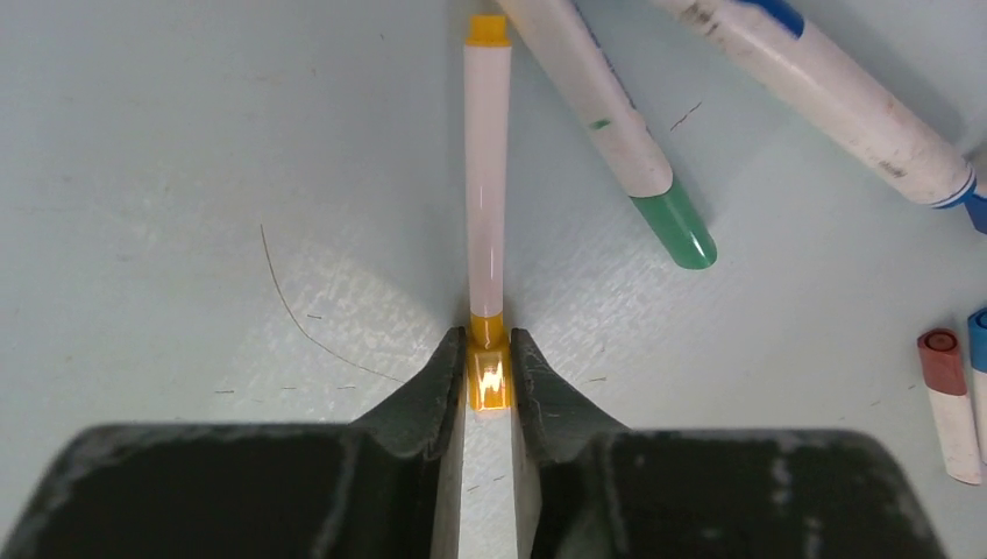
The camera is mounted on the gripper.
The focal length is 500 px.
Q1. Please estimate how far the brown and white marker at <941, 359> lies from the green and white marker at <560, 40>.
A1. 194 mm.

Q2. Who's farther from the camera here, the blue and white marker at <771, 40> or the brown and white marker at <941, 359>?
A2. The brown and white marker.

